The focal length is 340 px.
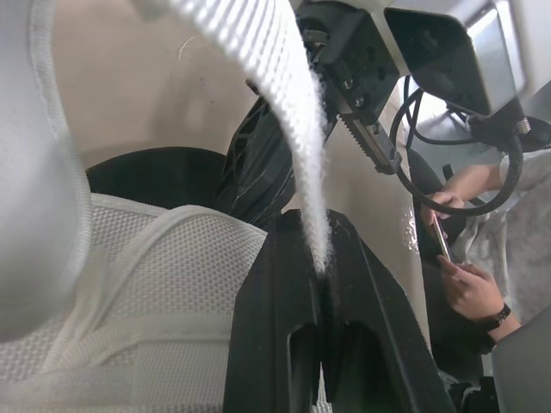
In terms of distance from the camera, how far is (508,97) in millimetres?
106

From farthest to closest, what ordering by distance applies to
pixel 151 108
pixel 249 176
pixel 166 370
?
pixel 151 108 > pixel 249 176 > pixel 166 370

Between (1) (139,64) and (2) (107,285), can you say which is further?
(1) (139,64)

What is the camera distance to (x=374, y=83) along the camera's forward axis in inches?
5.54

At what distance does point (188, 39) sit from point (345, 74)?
0.146 meters

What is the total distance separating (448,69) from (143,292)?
0.118 m

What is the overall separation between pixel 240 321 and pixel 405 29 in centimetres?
11.1

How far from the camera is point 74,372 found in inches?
3.07

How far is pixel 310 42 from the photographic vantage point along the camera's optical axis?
0.139m

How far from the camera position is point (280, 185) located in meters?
0.135

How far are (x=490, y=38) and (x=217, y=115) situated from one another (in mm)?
161

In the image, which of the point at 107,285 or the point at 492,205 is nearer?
the point at 107,285

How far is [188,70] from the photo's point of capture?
21.9cm

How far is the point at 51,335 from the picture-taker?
0.080 m

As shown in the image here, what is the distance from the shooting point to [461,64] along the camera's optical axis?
0.105m

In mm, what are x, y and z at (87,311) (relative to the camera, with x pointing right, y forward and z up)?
(-47, 84, -26)

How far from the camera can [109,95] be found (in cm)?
17.6

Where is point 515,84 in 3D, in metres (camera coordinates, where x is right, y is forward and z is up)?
(0.073, 0.104, 0.037)

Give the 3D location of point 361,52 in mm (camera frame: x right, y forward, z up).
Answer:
(33, 133, 60)

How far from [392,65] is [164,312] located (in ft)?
0.423

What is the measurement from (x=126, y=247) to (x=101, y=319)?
1.9cm

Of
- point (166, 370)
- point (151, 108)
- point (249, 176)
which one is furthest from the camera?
point (151, 108)

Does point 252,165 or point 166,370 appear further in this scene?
point 252,165
